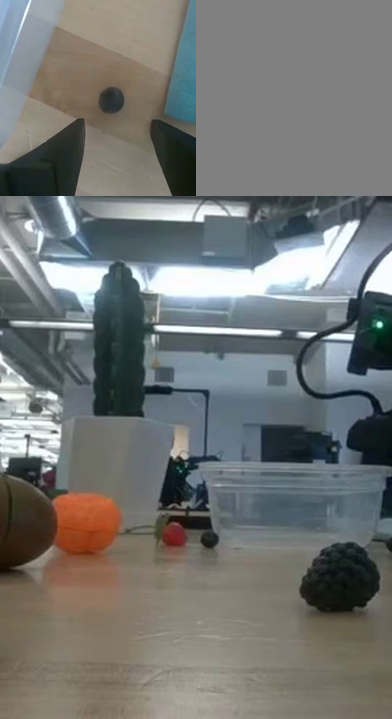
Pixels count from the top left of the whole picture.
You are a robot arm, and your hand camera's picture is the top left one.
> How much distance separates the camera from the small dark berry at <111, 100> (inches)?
4.0 inches
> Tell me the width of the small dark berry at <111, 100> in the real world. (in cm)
1.5 centimeters
